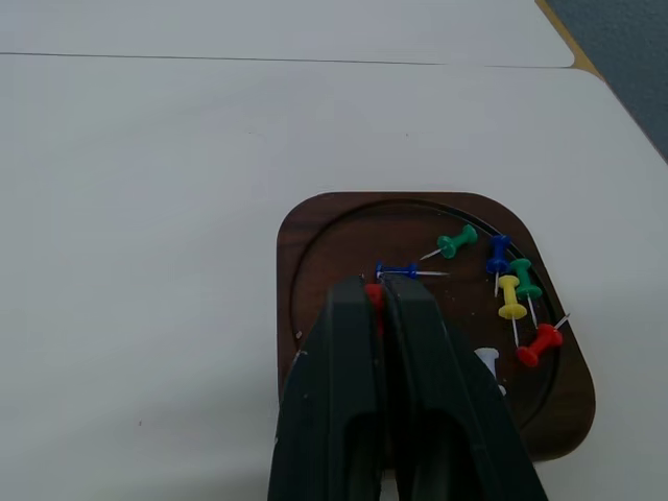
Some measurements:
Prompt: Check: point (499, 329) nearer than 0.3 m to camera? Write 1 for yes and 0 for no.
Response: 1

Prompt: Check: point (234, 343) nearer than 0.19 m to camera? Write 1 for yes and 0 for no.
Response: 1

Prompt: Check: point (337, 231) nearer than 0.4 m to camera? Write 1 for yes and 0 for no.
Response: 1

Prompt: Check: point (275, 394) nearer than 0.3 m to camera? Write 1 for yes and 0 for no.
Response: 1

